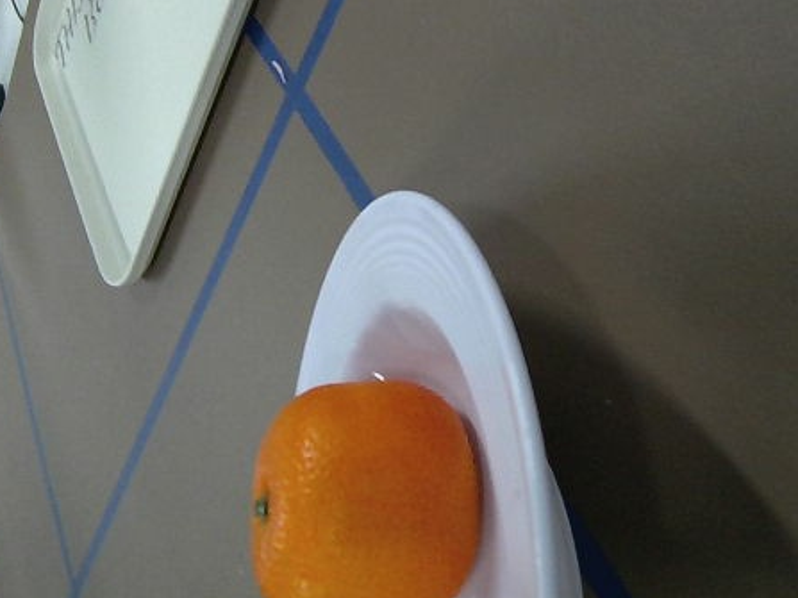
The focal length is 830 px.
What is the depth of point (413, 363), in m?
0.227
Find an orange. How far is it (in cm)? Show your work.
Pixel: (366, 482)
Edges: (252, 511), (479, 511)
Span in pixels = 479 - 252 = 227 px
Physical span: about 5.3 cm
Distance = focal length * physical span / span in pixels = 830 * 5.3 / 227 = 19.4 cm
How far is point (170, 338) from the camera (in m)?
0.442
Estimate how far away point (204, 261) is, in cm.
41.4
